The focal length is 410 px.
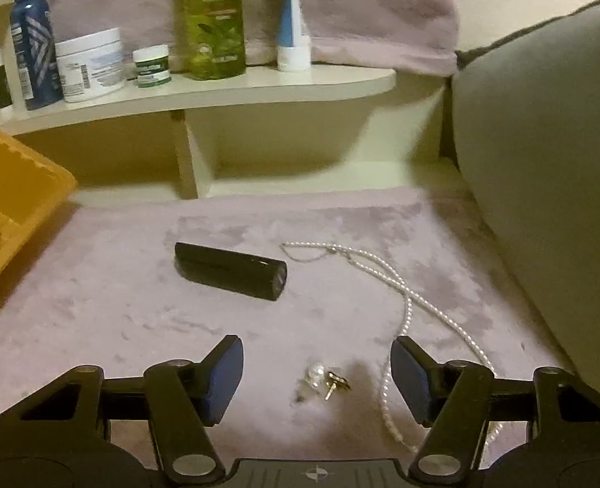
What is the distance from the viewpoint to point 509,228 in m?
0.244

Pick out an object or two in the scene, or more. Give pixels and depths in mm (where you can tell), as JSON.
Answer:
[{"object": "tray", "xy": [32, 188], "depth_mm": 317}, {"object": "mauve cloth", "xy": [122, 305], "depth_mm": 242}, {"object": "pearl necklace", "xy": [407, 292]}, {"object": "cream shelf", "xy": [206, 90], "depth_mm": 290}, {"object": "black tube", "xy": [231, 270], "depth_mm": 246}]

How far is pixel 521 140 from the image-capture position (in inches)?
8.89

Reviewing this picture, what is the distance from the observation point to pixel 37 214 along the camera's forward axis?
27.8 cm

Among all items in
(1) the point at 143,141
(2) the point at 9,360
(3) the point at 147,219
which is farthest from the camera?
(1) the point at 143,141

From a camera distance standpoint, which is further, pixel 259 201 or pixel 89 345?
pixel 259 201

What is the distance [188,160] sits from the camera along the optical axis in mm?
327

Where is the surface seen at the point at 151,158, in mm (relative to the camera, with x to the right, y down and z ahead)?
(-156, -90, 415)

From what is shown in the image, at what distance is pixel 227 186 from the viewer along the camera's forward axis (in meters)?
0.380

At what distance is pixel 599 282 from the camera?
161 mm

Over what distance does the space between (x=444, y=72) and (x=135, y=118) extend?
0.303m

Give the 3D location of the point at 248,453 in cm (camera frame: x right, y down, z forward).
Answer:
(-2.2, 8.9, 16.2)

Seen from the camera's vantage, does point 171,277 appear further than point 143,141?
No

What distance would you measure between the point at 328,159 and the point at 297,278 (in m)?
0.191

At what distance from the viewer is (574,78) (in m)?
0.177

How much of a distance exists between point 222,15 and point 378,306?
24.5 centimetres

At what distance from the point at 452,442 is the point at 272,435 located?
0.125 m

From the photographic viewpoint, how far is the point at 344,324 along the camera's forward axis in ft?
0.732
